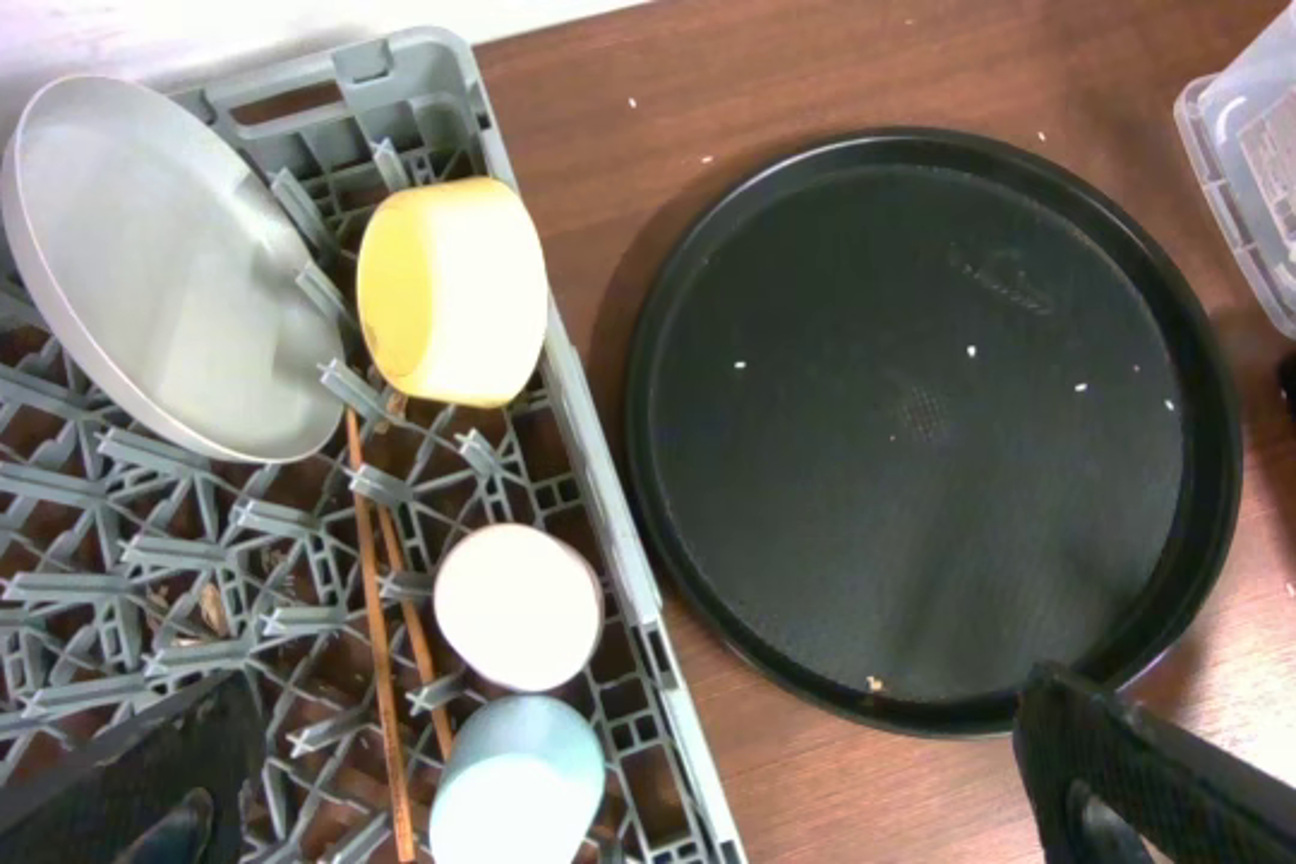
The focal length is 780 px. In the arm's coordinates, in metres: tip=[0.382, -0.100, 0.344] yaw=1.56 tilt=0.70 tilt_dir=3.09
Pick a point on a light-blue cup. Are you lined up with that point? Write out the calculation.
Light-blue cup: pixel (524, 781)
Spot straight below the gripper: (622, 648)
Offset right in the image ≈ -0.038 m
Offset up in the image ≈ -0.047 m
Image right, in the arm's axes = (cos(yaw), sin(yaw)) = (cos(1.56), sin(1.56)) = (0.011, 1.000)
Image up, in the arm's axes = (-sin(yaw), cos(yaw)) = (-1.000, 0.011)
Move = offset right × image right + offset up × image up = -0.038 × (0.011, 1.000) + (-0.047) × (-1.000, 0.011) = (0.047, -0.039) m
New position = tip + move = (0.382, -0.100) + (0.047, -0.039) = (0.429, -0.139) m
Length of the move = √(0.047² + (-0.039)²) = 0.061 m
Lined up (within 0.02 m)? 0.061 ≥ 0.02, so no
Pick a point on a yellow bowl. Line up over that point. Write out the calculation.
Yellow bowl: pixel (454, 272)
Spot straight below the gripper: (622, 648)
Offset right in the image ≈ -0.079 m
Offset up in the image ≈ 0.164 m
Image right, in the arm's axes = (cos(yaw), sin(yaw)) = (cos(1.56), sin(1.56)) = (0.011, 1.000)
Image up, in the arm's axes = (-sin(yaw), cos(yaw)) = (-1.000, 0.011)
Move = offset right × image right + offset up × image up = -0.079 × (0.011, 1.000) + 0.164 × (-1.000, 0.011) = (-0.165, -0.077) m
New position = tip + move = (0.382, -0.100) + (-0.165, -0.077) = (0.217, -0.177) m
Length of the move = √((-0.165)² + (-0.077)²) = 0.182 m
Lined up already (within 0.02 m)? 0.182 ≥ 0.02, so no
